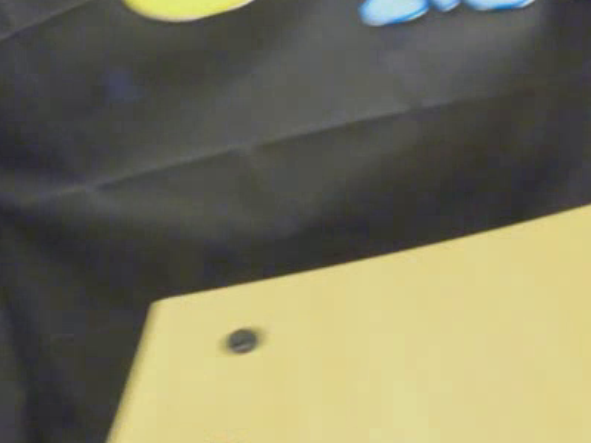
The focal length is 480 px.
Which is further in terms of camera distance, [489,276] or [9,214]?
[9,214]

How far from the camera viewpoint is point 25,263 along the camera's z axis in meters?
1.022

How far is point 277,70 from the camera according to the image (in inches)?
35.00

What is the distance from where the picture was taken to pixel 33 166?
0.933m

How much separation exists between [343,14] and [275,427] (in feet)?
2.638

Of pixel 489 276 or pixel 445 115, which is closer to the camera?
pixel 489 276

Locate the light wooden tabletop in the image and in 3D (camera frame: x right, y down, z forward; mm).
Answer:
(472, 340), at (240, 156, 563)

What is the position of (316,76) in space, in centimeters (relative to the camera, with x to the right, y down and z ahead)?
(6.2, -31.6, 89.7)

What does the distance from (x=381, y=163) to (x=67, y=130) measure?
666 mm

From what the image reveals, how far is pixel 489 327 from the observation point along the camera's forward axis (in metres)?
0.577

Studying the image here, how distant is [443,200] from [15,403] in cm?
113.4

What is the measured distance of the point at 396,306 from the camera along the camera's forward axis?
25.85 inches

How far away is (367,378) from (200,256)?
1.920 feet

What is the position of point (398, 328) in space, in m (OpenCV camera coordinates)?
(0.145, 0.152, 0.612)

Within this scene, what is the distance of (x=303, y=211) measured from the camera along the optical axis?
3.244ft

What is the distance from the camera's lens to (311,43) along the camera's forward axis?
87.4 cm

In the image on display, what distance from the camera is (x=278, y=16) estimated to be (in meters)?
0.851
